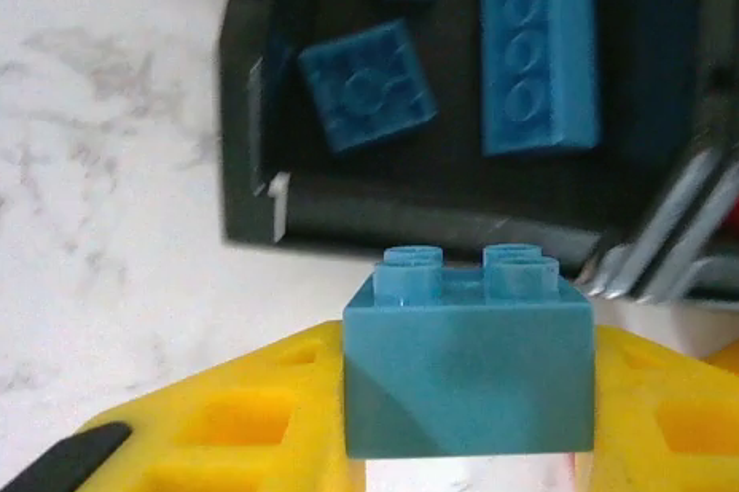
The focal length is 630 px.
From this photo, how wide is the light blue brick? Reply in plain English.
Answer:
The estimated width of the light blue brick is 3.2 centimeters.
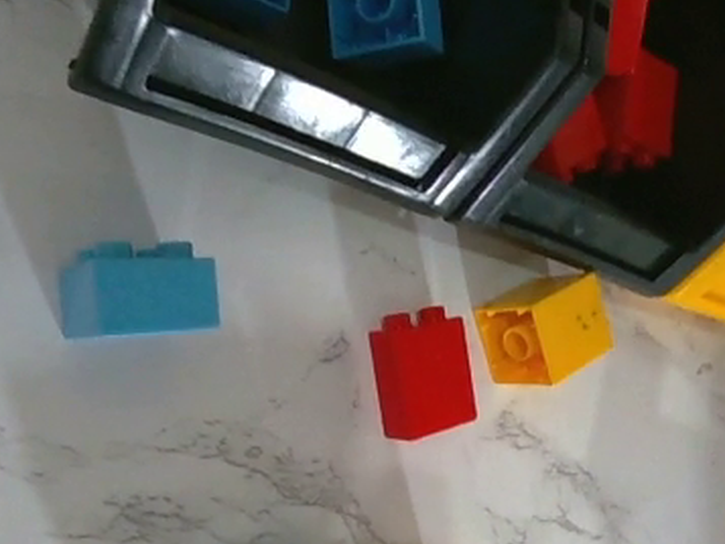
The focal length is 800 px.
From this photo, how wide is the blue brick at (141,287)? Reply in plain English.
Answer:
The estimated width of the blue brick at (141,287) is 2.1 centimeters.
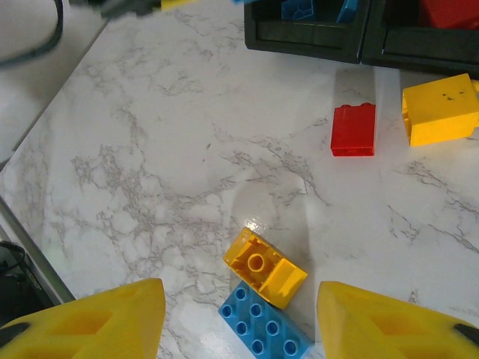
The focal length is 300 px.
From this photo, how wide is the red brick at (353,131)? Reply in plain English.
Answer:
The estimated width of the red brick at (353,131) is 3.1 centimeters.
